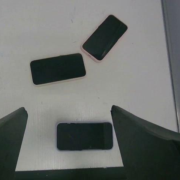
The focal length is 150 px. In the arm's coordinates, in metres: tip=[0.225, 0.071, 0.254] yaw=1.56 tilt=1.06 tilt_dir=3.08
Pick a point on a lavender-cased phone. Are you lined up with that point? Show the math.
Lavender-cased phone: at (84, 136)
Going straight down, the gripper lands at: (62, 114)
Error right in the image ~ 0.058 m
Error up in the image ~ -0.056 m
Image right, in the arm's axes = (cos(yaw), sin(yaw)) = (cos(1.56), sin(1.56)) = (0.011, 1.000)
Image up, in the arm's axes = (-sin(yaw), cos(yaw)) = (-1.000, 0.011)
Move = error right * image right + error up * image up = 0.058 * (0.011, 1.000) + (-0.056) * (-1.000, 0.011) = (0.057, 0.057) m
New position = tip + move = (0.225, 0.071) + (0.057, 0.057) = (0.282, 0.128) m
Distance to move = sqrt(0.057**2 + 0.057**2) = 0.081 m
Lined up (within 0.02 m)? 0.081 >= 0.02, so no
